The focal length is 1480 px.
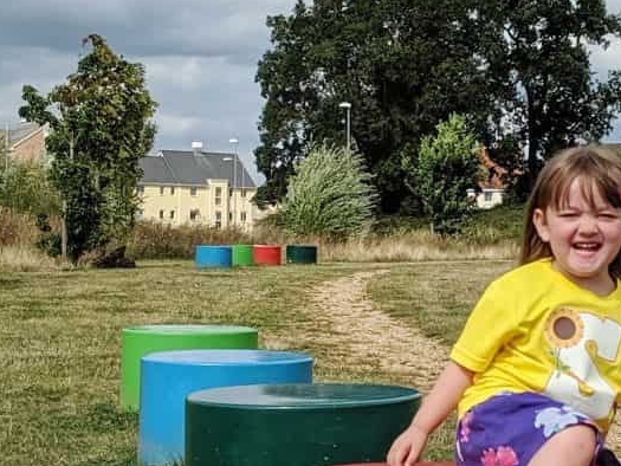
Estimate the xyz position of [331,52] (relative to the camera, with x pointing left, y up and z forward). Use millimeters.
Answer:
(-1008, 8145, 67740)

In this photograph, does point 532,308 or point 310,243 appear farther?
point 310,243

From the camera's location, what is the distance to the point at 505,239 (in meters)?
50.2

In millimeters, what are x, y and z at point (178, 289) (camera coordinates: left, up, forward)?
(2105, -907, 23913)

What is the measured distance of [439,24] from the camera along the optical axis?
6895 centimetres

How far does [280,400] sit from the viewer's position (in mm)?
6029

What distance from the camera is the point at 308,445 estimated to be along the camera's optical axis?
5.73 meters

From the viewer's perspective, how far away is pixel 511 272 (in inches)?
147

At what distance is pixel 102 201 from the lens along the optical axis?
32.6 metres

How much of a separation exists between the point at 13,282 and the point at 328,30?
47303 millimetres

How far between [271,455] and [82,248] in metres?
27.7

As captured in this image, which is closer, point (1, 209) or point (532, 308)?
point (532, 308)

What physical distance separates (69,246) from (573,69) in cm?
4054

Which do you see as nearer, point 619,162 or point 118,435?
point 619,162

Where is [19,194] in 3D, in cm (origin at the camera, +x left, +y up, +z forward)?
(847, 109, 4438)

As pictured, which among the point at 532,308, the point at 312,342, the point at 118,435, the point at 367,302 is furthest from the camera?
the point at 367,302

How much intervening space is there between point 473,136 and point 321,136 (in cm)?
1014

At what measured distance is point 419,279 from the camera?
91.1 ft

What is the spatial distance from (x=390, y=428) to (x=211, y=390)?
3.56 feet

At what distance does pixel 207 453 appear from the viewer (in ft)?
19.2

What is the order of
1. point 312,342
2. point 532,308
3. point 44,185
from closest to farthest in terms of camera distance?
point 532,308
point 312,342
point 44,185

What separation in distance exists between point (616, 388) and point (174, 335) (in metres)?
5.94

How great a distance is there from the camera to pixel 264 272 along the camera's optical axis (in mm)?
31170
